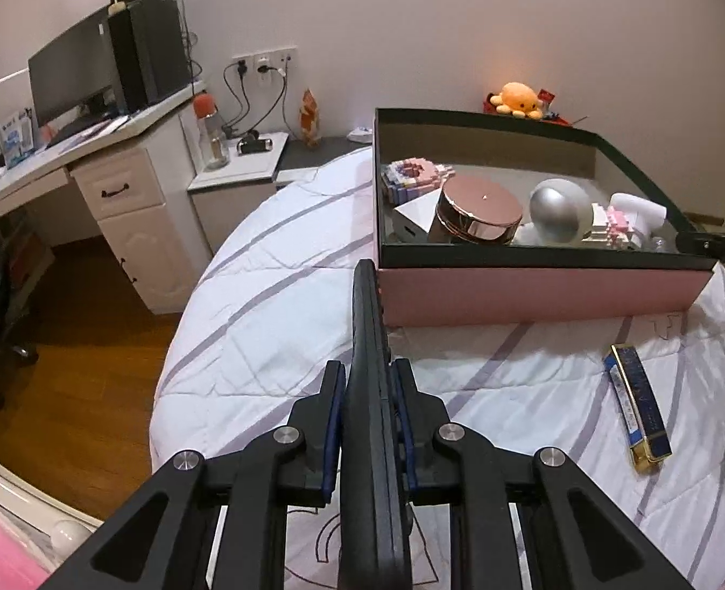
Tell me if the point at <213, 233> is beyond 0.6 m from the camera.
yes

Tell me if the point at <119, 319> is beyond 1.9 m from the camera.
no

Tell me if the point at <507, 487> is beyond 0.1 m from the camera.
no

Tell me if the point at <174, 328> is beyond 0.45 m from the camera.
yes

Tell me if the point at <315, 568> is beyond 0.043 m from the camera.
yes

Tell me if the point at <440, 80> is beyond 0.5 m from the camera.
yes

